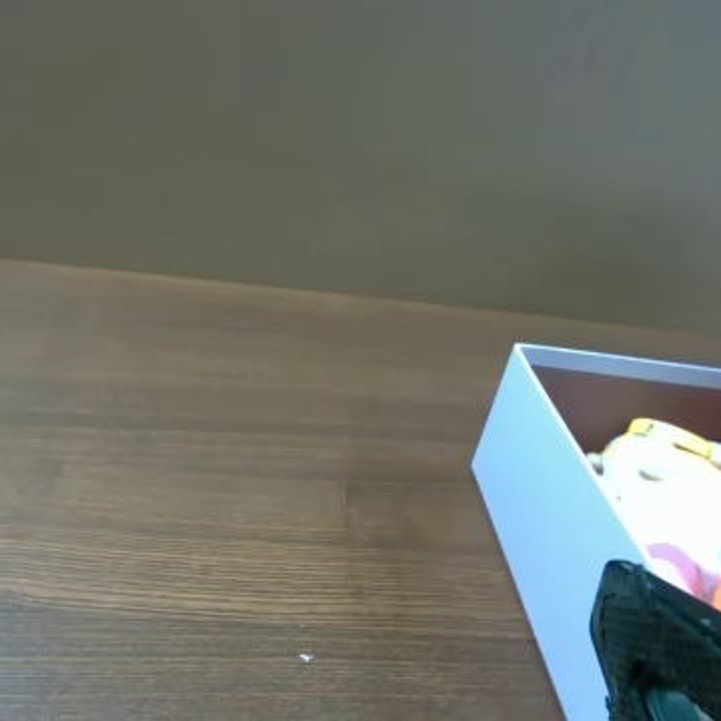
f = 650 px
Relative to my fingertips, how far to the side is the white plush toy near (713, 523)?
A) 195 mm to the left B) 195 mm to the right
B)
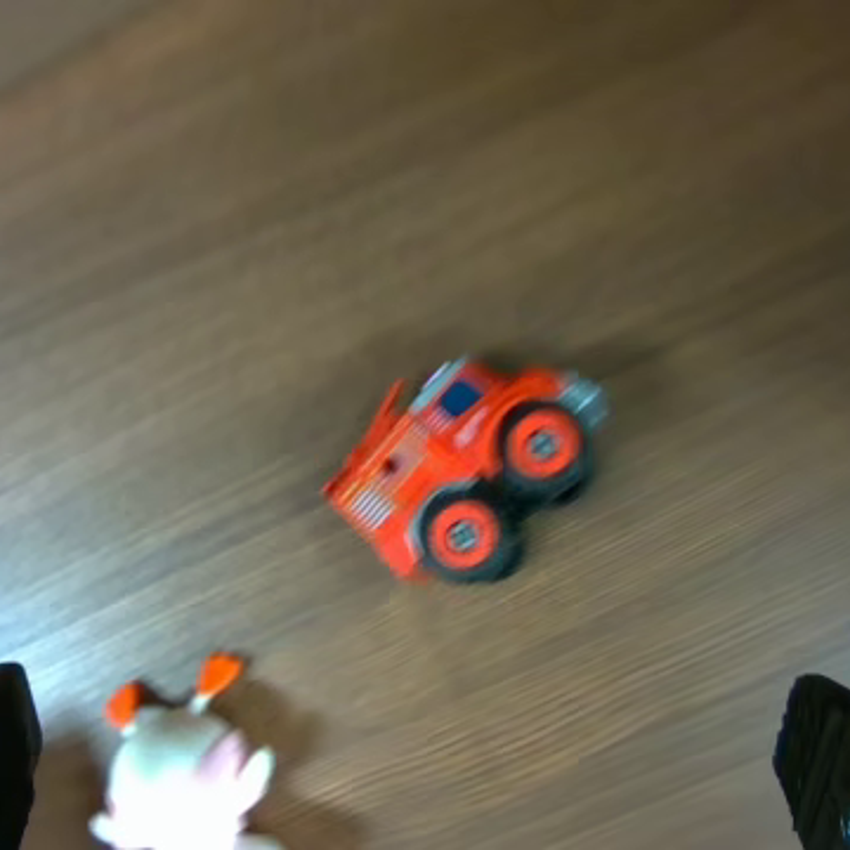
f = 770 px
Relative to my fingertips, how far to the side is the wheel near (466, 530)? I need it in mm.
16 mm to the right
